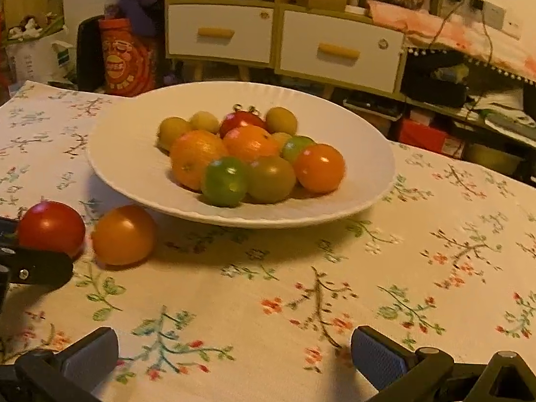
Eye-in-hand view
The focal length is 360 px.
[INFO] the orange tomato near (319, 166) grip opening: 0.029 m
[INFO] the orange tomato near (319, 166) distance from viewpoint: 0.201 m
[INFO] estimated 3D distance, the plate near (125, 157) to the orange tomato near (319, 166): 0.121 m
[INFO] the plate near (125, 157) observed depth: 0.221 m
